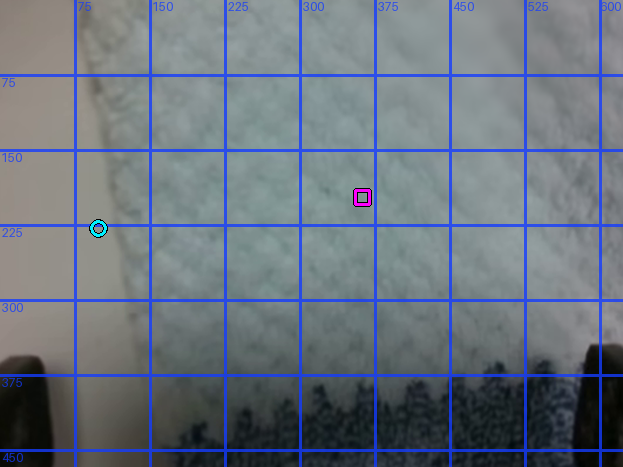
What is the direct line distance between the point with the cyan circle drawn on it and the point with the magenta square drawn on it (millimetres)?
48 mm

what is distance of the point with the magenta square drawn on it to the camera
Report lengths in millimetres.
123 mm

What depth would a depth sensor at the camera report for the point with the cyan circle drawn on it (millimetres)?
129 mm

